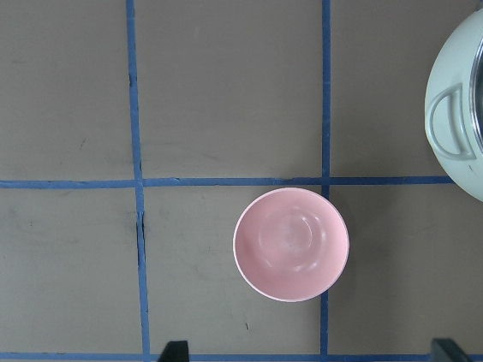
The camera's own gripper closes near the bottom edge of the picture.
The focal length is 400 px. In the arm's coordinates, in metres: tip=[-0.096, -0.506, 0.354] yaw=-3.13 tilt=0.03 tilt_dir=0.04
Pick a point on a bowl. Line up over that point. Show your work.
Bowl: pixel (289, 244)
Where the gripper would land: (294, 223)
Offset right in the picture: about -0.006 m
Offset up in the picture: about -0.028 m
Picture right, in the arm's axes = (cos(yaw), sin(yaw)) = (cos(-3.13), sin(-3.13)) = (-1.000, -0.012)
Picture up, in the arm's axes = (-sin(yaw), cos(yaw)) = (0.012, -1.000)
Move = offset right * picture right + offset up * picture up = -0.006 * (-1.000, -0.012) + (-0.028) * (0.012, -1.000) = (0.006, 0.028) m
Goal = tip + move = (-0.096, -0.506) + (0.006, 0.028) = (-0.090, -0.478) m
Length of the move = sqrt(0.006^2 + 0.028^2) = 0.029 m
Lined up already (within 0.02 m)? 0.029 >= 0.02, so no
